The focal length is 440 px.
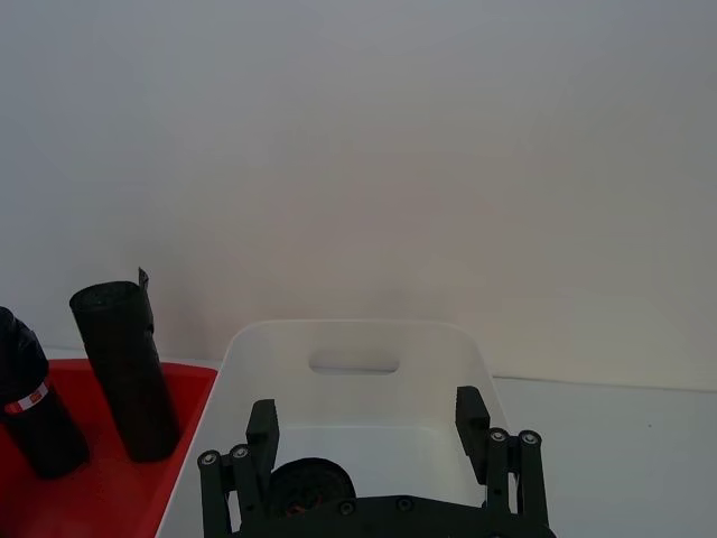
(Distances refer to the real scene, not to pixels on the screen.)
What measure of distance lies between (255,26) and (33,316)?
0.398 meters

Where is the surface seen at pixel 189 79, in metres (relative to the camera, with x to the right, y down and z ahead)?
(-0.127, -0.146, 0.337)

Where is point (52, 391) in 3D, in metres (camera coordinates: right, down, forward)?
(-0.235, 0.094, 0.338)

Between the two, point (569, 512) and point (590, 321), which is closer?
point (569, 512)

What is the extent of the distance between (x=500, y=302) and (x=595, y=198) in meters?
0.124

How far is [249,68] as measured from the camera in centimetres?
32.9

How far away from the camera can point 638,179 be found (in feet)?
1.142

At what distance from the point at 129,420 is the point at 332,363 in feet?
0.551

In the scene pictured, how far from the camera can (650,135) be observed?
32.9cm

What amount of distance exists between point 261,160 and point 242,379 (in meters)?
0.181

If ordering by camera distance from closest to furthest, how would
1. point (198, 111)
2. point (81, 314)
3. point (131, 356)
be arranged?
1. point (81, 314)
2. point (131, 356)
3. point (198, 111)

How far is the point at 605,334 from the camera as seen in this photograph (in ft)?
1.414

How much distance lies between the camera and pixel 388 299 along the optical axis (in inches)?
17.07

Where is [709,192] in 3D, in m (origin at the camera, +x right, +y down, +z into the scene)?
(0.281, -0.061, 0.347)

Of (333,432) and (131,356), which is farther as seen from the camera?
(333,432)

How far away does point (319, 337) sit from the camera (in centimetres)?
37.4

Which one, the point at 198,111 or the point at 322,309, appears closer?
the point at 198,111

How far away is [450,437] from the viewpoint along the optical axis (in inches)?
15.24

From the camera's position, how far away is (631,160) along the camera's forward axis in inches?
13.40

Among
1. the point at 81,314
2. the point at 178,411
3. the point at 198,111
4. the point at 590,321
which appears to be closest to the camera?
the point at 81,314

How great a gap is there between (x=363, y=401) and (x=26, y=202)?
362 millimetres

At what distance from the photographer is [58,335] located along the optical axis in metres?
0.491

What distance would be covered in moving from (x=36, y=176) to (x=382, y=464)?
0.397 metres
